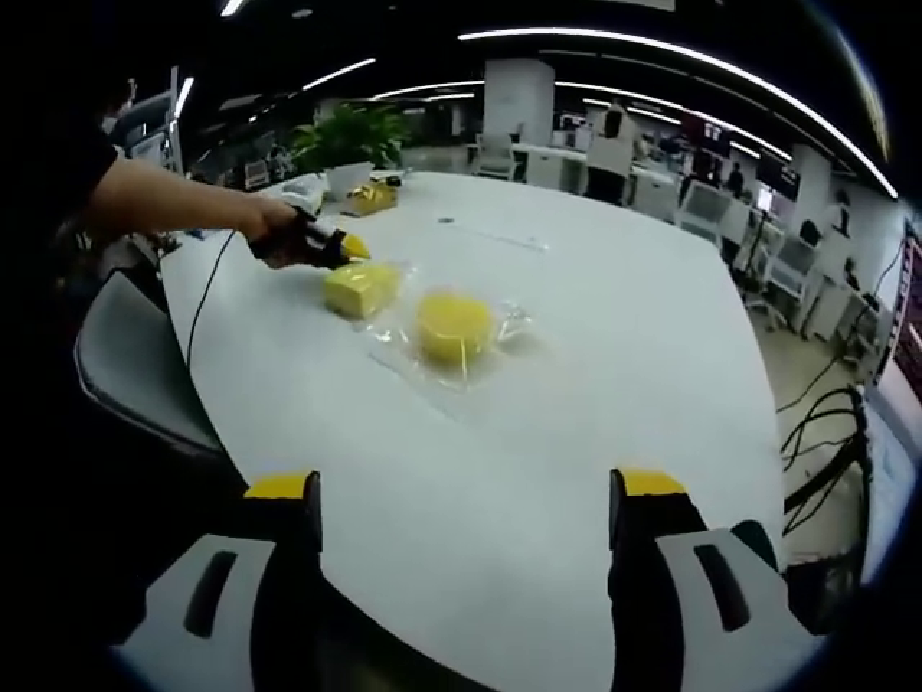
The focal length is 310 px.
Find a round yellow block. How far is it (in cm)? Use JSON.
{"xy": [454, 326], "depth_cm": 29.8}
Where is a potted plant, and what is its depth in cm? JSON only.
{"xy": [353, 137], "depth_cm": 70.1}
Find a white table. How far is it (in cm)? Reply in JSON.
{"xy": [605, 333], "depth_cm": 35.0}
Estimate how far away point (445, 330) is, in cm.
29.5
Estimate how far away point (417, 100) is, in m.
4.203
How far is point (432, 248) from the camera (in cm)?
53.8
